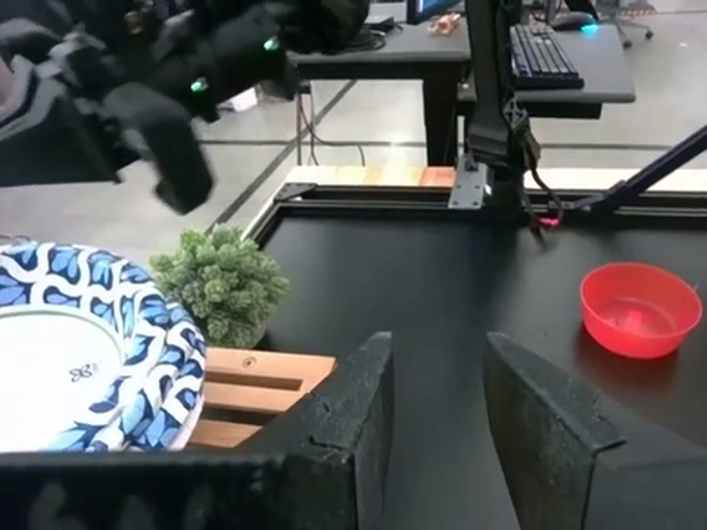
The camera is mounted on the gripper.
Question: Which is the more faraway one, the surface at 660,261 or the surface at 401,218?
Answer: The surface at 401,218.

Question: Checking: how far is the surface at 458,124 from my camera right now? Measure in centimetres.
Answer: ~110.4 cm.

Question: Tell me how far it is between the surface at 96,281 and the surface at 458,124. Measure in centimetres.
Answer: ~95.3 cm.

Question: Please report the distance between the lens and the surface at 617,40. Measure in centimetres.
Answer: ~125.0 cm.

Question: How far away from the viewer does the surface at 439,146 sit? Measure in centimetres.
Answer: ~115.1 cm.

